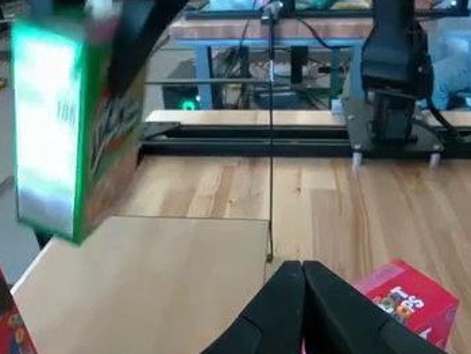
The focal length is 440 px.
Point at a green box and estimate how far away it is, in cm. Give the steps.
Position in the image: (78, 127)
Edge pixels: (77, 14), (83, 239)
Apparent size = √((83 − 77)² + (239 − 14)²) = 225 px
Real size ≈ 12.5 cm
Depth = focal length × real size ÷ apparent size = 440 × 12.5 ÷ 225 = 24.4 cm
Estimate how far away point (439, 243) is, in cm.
46.0
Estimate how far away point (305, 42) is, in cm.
157.3
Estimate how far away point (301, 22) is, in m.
1.539
